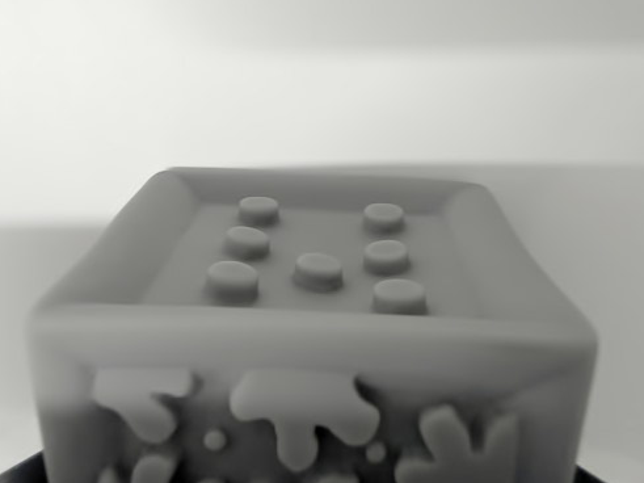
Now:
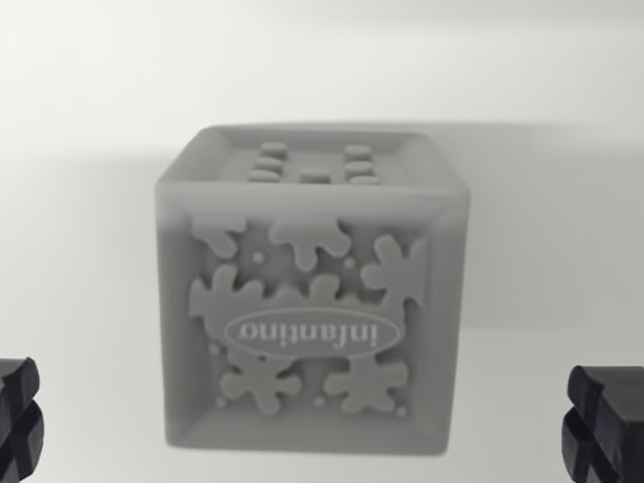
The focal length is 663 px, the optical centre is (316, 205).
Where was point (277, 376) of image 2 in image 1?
out of view
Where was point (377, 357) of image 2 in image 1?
out of view
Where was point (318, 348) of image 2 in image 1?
out of view
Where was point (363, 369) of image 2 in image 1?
out of view
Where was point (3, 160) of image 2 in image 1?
out of view
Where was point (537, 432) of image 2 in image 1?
out of view
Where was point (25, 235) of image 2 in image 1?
out of view
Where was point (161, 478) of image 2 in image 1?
out of view
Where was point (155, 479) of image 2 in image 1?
out of view
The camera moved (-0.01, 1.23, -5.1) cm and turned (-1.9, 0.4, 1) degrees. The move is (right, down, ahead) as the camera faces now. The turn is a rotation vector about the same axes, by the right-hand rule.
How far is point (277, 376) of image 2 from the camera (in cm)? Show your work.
In image 1: out of view, so can't triangulate
Depth ~ 12.6 cm
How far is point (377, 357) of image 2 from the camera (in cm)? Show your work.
In image 1: out of view, so can't triangulate
Depth ~ 12.5 cm
